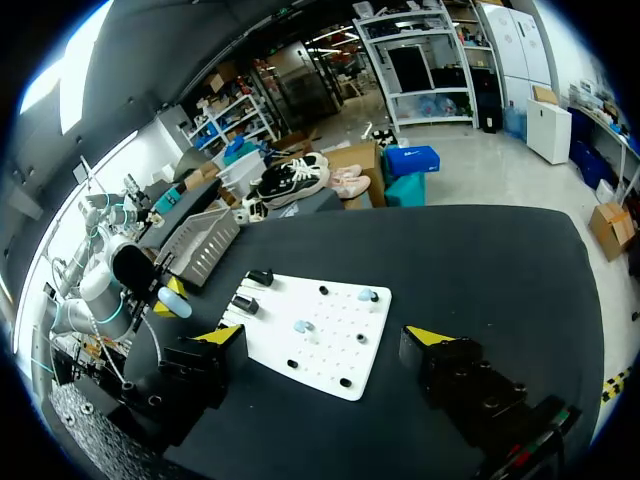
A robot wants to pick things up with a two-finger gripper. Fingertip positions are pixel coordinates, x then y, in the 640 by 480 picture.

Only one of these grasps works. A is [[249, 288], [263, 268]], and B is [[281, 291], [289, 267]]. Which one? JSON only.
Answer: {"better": "A", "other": "misses"}

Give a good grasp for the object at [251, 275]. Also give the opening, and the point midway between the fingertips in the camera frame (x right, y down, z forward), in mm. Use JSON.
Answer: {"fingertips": [[250, 281], [280, 280]], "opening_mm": 77, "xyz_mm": [-113, 56, 382]}

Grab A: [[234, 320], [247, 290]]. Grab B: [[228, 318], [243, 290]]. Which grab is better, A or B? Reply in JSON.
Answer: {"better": "A", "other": "slips"}

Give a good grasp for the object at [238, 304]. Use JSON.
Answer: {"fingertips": [[240, 317], [251, 296]]}

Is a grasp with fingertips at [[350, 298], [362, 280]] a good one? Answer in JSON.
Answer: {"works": false, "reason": "misses"}

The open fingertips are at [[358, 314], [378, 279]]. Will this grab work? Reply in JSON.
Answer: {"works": true}

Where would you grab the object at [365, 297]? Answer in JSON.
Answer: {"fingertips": [[361, 307], [375, 285]]}

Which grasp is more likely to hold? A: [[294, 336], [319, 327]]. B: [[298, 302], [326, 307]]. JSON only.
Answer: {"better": "A", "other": "misses"}

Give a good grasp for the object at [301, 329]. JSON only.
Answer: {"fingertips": [[304, 341], [311, 318]]}

